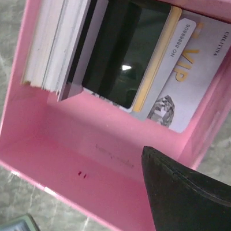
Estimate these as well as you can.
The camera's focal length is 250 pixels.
Q1. Camera-to-pixel 19,97 range? Measure in meters.
A1. 0.205m

Q2. So how far away from us is pixel 123,64 in this picture? Measure in meters.
A2. 0.213m

Q3. I'd like to know which is nearer the camera: pixel 16,27 or pixel 145,4.
A3. pixel 145,4

Q4. Is the separation between pixel 222,98 and the camera under 0.075m? (Y/N)
A4. N

Q5. At what distance from the camera does pixel 194,144 appear? Measure in meters.
A5. 0.197m

Q6. Can you tell how far pixel 129,98 is from the camera? Measure in meters.
A6. 0.217m

